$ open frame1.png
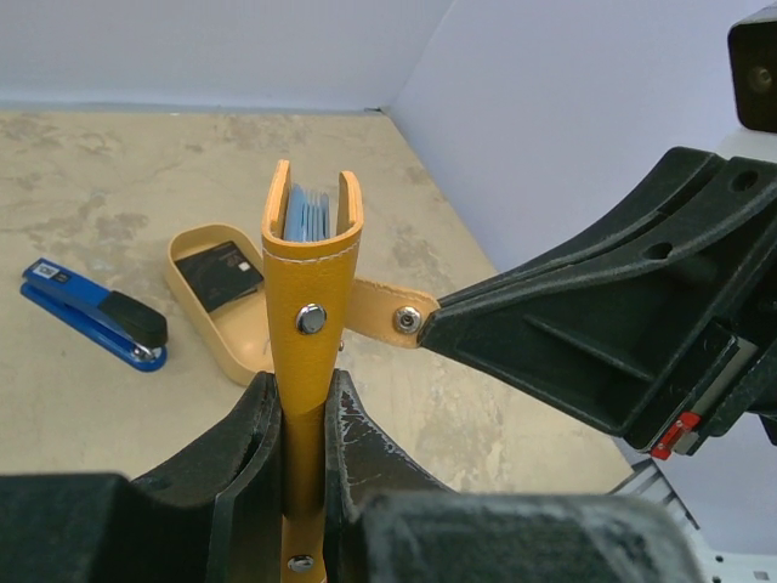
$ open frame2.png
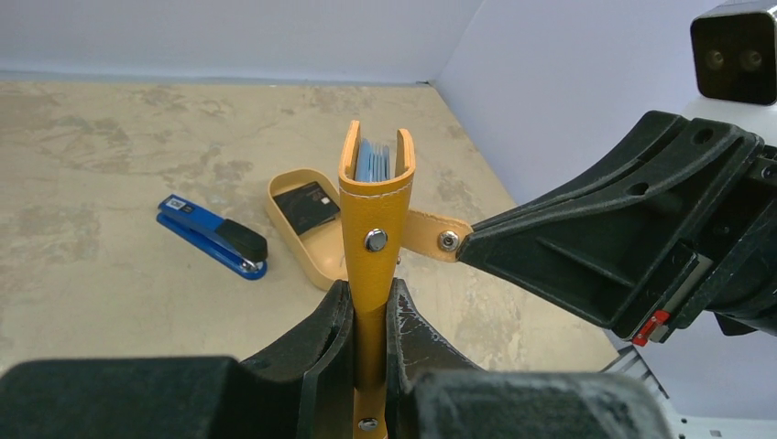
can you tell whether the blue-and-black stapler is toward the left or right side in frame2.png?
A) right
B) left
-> B
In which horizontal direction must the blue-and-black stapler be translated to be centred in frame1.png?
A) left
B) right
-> B
